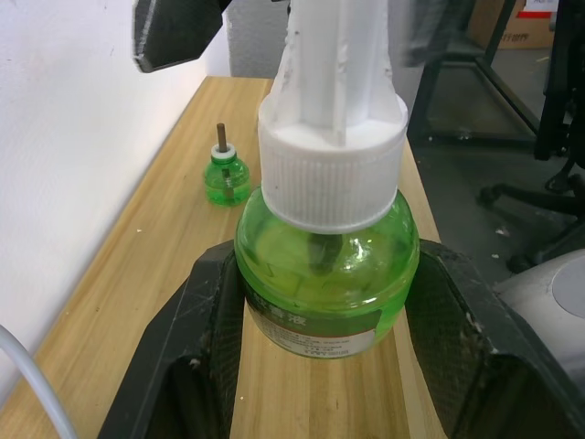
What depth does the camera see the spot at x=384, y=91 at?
5.7 cm.
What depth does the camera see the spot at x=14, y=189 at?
22.7 cm.
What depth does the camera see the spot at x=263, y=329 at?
8.3 cm.
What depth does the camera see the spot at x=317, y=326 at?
7.3 cm.
